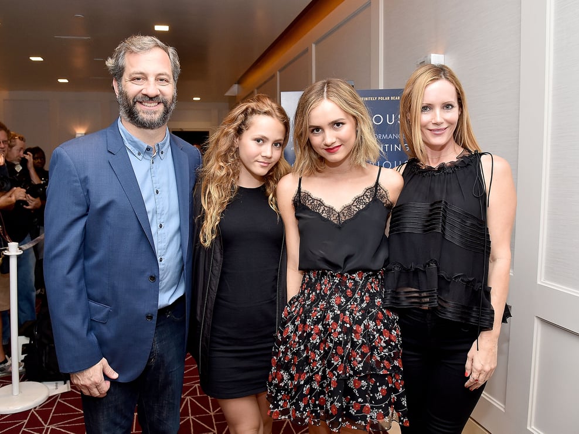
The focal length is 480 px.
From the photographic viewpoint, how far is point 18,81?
10.4 m

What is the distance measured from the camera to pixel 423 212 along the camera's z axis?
1667 mm

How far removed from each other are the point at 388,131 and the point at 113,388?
7.14ft

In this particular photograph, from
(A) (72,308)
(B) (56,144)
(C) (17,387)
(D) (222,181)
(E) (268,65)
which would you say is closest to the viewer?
(A) (72,308)

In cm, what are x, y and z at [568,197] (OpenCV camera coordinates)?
(120, -8, 206)

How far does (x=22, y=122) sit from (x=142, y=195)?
12.3m

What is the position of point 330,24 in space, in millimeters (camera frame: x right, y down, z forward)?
(440, -2083, 5179)

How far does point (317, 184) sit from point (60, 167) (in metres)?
0.91

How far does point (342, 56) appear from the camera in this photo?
4893 millimetres

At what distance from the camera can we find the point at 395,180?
1.80 metres

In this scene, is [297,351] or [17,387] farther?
[17,387]

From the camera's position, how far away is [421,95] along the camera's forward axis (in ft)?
5.45

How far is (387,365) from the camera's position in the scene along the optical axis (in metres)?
1.61

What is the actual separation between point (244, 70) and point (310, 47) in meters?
3.17

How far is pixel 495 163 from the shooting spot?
1601 mm

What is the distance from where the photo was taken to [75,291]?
1.59m

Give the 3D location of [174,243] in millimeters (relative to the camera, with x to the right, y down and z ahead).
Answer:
(-431, 99, 1796)

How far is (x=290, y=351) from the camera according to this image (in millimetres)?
1719

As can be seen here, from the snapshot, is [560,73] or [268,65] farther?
[268,65]

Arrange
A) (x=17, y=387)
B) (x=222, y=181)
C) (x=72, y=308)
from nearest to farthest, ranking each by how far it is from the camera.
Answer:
(x=72, y=308)
(x=222, y=181)
(x=17, y=387)

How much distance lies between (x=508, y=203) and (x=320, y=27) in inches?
176

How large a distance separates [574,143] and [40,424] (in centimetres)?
337
